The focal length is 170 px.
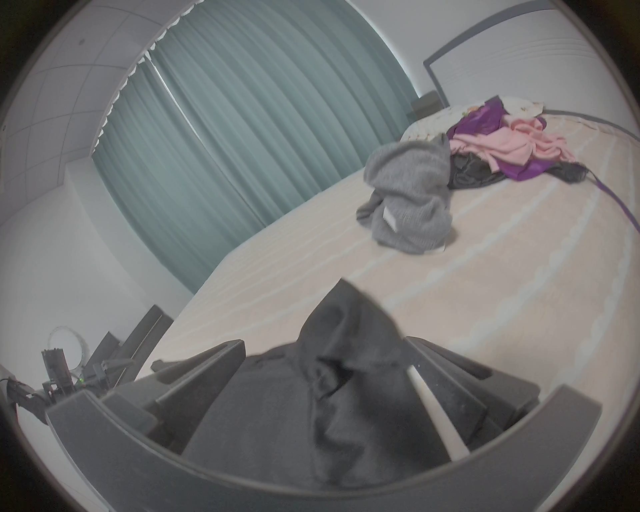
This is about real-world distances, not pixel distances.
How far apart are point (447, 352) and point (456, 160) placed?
0.368 metres

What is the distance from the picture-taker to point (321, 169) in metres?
1.289

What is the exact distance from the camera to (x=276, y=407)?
0.140 metres

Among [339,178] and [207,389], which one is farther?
[339,178]

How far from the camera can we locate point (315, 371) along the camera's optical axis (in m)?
0.150

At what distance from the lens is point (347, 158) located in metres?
1.239

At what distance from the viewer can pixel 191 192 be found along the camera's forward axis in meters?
1.371

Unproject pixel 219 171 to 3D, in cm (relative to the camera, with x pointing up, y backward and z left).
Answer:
(74.1, -128.2, 87.7)

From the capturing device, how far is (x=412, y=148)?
23.9 centimetres

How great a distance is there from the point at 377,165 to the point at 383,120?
1304mm

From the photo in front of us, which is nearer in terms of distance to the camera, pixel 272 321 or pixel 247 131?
pixel 272 321

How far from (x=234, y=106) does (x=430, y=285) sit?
167.9cm

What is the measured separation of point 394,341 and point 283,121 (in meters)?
1.502

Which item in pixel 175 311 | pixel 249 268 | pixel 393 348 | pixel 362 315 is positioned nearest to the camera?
pixel 393 348

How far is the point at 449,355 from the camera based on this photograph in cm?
6.1

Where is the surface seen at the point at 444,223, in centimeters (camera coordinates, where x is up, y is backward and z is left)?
(3.7, -16.8, -14.2)

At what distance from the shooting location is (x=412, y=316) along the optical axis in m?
0.147

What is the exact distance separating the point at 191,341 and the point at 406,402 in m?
0.531

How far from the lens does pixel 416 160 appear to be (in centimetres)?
22.0

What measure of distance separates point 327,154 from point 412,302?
1.360 m

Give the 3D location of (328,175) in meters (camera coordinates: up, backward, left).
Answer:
(0.646, -1.312, -0.074)

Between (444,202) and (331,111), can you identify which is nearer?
(444,202)

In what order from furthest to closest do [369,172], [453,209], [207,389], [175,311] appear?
[175,311] > [369,172] > [453,209] > [207,389]
